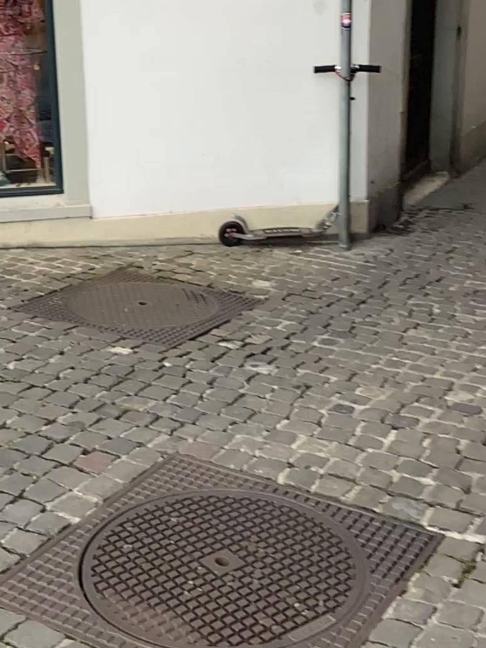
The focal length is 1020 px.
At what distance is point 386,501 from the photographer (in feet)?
9.06

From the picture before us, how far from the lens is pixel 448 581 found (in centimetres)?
240

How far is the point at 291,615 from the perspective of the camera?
2261 mm

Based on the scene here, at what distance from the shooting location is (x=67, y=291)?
4574 mm

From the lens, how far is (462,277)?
4929 mm

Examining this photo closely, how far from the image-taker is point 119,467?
291 cm

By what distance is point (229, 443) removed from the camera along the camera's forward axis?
3.07m

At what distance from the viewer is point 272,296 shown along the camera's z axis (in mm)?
4644

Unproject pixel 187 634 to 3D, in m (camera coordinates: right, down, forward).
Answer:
(-0.12, 0.64, 2.20)

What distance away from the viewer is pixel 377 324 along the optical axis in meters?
4.21
